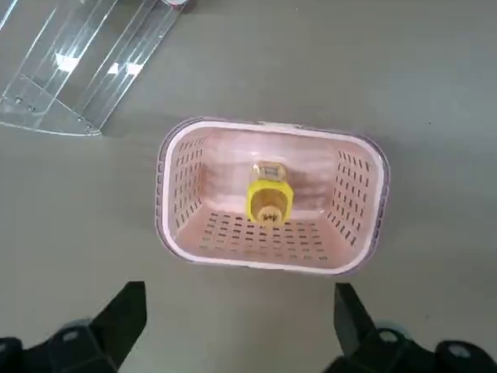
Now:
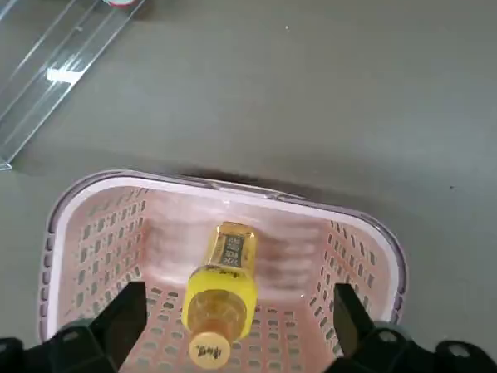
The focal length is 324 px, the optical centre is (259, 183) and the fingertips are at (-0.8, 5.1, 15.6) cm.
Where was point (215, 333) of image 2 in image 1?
[273, 207]
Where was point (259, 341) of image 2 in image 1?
[293, 238]
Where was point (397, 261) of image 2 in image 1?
[382, 163]
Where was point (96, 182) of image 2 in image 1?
[186, 126]
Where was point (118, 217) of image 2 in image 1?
[189, 157]
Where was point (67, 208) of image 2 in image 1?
[171, 143]
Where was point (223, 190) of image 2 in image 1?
[266, 124]
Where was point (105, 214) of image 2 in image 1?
[184, 153]
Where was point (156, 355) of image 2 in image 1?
[226, 245]
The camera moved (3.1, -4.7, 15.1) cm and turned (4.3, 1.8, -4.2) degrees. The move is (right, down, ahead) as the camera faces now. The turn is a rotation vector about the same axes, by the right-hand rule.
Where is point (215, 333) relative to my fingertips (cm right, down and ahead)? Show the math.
Match in image 1: (273, 207)
Lens distortion: small
Without the rotation = (273, 207) rotated by (-4.3, -1.8, 4.2) degrees = (260, 232)
Disparity in y = 232 - 333 = -101 px
Pixels from centre = 232 - 183 = 49 px
Depth = (focal length × move down - pixels from centre × move ahead) / disparity = (324 × (-4.7) - 49 × 15.1) / (-101) = (-1522.8 - 739.9) / (-101) = -2262.7 / (-101) = 22.4 cm
Right of the camera = (x - centre x) × depth / focal length = (215 - 259) × 22.4 / 324 = -3.0 cm
Down from the camera = (y - centre y) × depth / focal length = (333 - 183) × 22.4 / 324 = 10.4 cm
Offset = (right, down, depth) - fingertips = (-3.0, 10.4, 22.4) - (-0.8, 5.1, 15.6) = (-2.2, 5.3, 6.8) cm
If I closed now, would that point be between the fingertips? no
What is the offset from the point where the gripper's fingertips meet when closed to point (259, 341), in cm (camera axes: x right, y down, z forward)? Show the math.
Match in image 1: (293, 238)
Lens distortion: small
Without the rotation = (293, 238) rotated by (-4.3, -1.8, 4.2) degrees = (278, 265)
Disparity in y = 265 - 341 = -76 px
Pixels from centre = 265 - 183 = 82 px
Depth = (focal length × move down - pixels from centre × move ahead) / disparity = (324 × (-4.7) - 82 × 15.1) / (-76) = (-1522.8 - 1238.2) / (-76) = -2761 / (-76) = 36.3 cm
Right of the camera ≈ 0.1 cm
Down from the camera ≈ 17.9 cm
Offset = (right, down, depth) - fingertips = (0.1, 17.9, 36.3) - (-0.8, 5.1, 15.6) = (0.9, 12.8, 20.7) cm
If I closed now, would that point be between the fingertips? no
